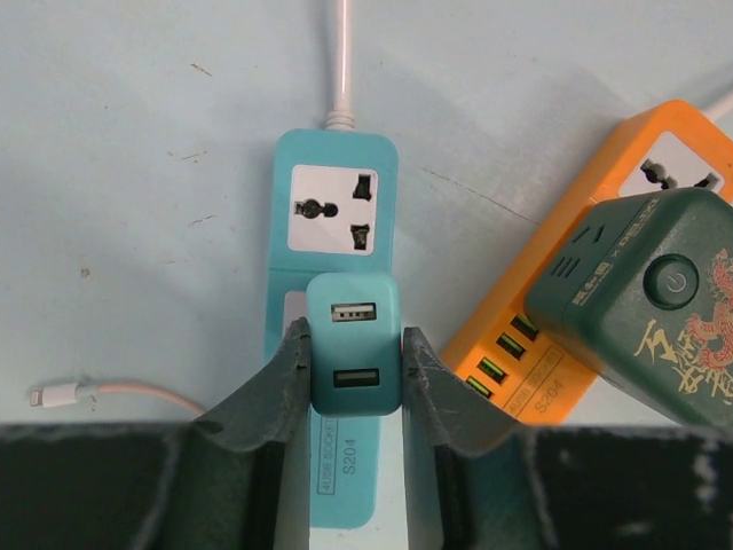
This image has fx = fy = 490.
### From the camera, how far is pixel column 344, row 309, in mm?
About 137mm.

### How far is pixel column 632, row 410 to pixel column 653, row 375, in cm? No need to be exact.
About 11cm.

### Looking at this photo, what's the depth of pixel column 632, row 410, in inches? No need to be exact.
About 9in.

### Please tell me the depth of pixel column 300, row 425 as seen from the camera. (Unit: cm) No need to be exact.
About 8cm.

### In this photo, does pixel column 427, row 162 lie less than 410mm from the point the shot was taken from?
Yes.

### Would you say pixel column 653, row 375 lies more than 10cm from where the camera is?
Yes.

